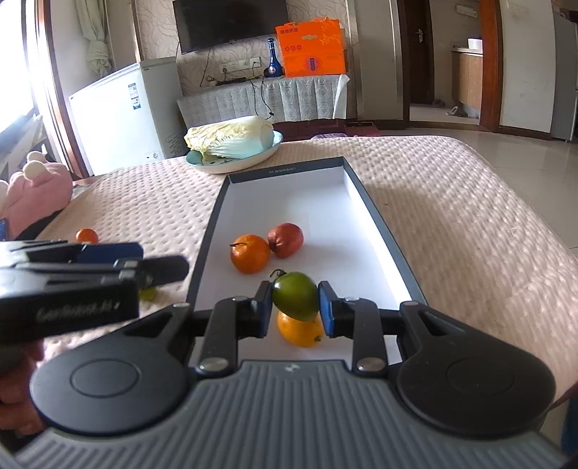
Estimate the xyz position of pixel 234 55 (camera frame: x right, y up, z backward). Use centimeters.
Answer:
(-47.7, 136.1, -185.4)

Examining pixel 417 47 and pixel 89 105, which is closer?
pixel 89 105

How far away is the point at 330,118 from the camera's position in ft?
5.619

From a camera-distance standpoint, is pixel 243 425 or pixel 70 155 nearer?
pixel 243 425

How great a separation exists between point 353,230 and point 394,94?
2031mm

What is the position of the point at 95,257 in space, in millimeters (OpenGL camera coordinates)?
(-142, -26, -154)

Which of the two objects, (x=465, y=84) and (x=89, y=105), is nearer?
(x=89, y=105)

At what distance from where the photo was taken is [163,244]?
32.9 centimetres

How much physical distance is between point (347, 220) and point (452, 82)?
353.8cm

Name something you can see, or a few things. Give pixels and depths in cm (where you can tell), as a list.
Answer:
- long box (365, 202): 28.7 cm
- red apple (287, 239): 26.1 cm
- pink soft toy (35, 187)
- yellow-orange fruit (300, 329): 17.5 cm
- small green fruit (148, 293)

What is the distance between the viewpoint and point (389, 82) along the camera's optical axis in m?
1.831

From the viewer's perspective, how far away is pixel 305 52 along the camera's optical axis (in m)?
1.468

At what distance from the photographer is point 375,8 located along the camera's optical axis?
1.491 m

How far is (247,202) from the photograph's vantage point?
38.2cm

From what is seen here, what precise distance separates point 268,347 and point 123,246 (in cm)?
13.8

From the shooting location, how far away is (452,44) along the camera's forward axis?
7.749ft

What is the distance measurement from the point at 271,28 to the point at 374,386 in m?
2.193

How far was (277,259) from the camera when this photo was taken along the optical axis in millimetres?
277
